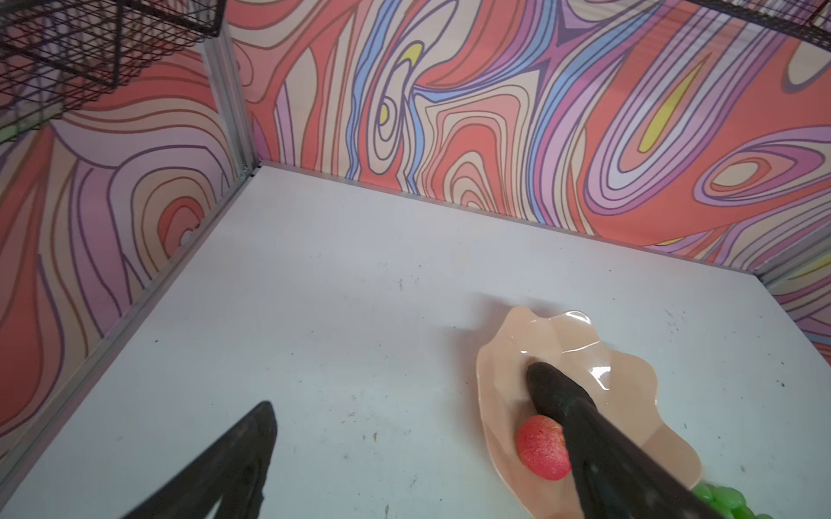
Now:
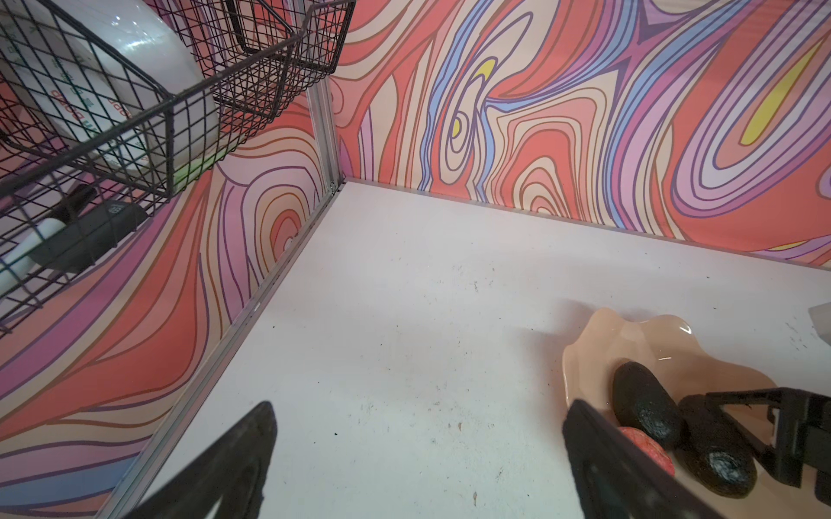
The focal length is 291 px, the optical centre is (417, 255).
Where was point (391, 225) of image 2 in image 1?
[313, 217]
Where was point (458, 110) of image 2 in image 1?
[385, 96]
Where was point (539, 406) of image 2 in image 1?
[457, 406]
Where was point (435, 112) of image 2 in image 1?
[360, 95]
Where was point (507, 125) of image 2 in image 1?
[436, 116]
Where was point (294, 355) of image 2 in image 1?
[182, 373]
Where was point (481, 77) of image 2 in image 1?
[407, 61]
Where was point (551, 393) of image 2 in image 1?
[468, 392]
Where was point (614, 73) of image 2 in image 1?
[536, 73]
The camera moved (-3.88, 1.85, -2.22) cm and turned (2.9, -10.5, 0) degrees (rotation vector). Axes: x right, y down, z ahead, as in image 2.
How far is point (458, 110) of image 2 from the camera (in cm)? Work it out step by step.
In image 1: (385, 96)
Lens distortion: small, but non-square pixels can throw off triangulation
Depth by eye ≈ 55.0 cm
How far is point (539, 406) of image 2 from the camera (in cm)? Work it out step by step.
In image 1: (457, 406)
Lens distortion: small, but non-square pixels can throw off triangulation
Depth by eye ≈ 36.4 cm
